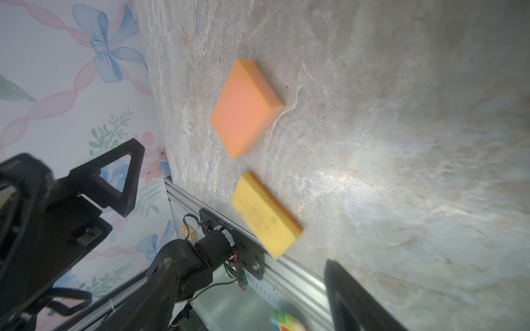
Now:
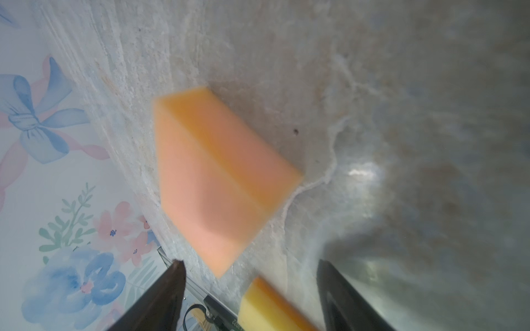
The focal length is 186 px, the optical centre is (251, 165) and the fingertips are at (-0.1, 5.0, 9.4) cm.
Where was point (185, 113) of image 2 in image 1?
[248, 68]
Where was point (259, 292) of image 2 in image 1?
[250, 177]
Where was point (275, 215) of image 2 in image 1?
[269, 128]
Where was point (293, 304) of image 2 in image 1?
[265, 185]
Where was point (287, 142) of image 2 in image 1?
[282, 91]
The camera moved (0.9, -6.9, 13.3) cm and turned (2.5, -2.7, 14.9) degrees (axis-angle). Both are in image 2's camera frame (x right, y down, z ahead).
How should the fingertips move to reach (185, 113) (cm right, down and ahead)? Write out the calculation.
Same point in image 1: (248, 68)
Lens distortion: small, but non-square pixels can throw off triangulation
Depth by eye ≈ 8.2 cm
Right of the camera ≈ -2.9 cm
Down from the camera ≈ -2.1 cm
From the fingertips = (right, down, depth) − fingertips = (-2.9, -2.1, 8.2) − (-0.1, 5.0, 9.4) = (-2.8, -7.1, -1.2) cm
Would the fingertips close on that exact spot? no
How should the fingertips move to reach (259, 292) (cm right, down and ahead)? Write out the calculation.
Same point in image 1: (250, 177)
Lens distortion: small
With the camera's turn undone = (250, 177) rotated by (-2.5, 2.7, -14.9) degrees = (263, 184)
Disparity in y = 184 − 292 = -108 px
Pixels from centre = 184 − 165 = 19 px
Depth = (focal length × move down − pixels from centre × move ahead) ÷ disparity = (186 × (-6.9) − 19 × 13.3) ÷ (-108) = (-1283.4 − 252.7) ÷ (-108) = -1536.1 ÷ (-108) = 14.2 cm
Right of the camera ≈ 0.6 cm
Down from the camera ≈ 9.1 cm
From the fingertips = (right, down, depth) − fingertips = (0.6, 9.1, 14.2) − (-0.1, 5.0, 9.4) = (0.7, 4.1, 4.8) cm
Would the fingertips close on that exact spot? no
